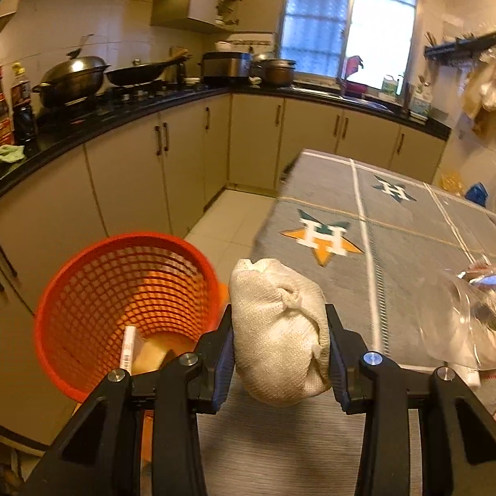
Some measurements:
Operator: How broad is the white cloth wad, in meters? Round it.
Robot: 0.04 m
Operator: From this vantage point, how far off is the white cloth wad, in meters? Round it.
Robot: 0.09 m
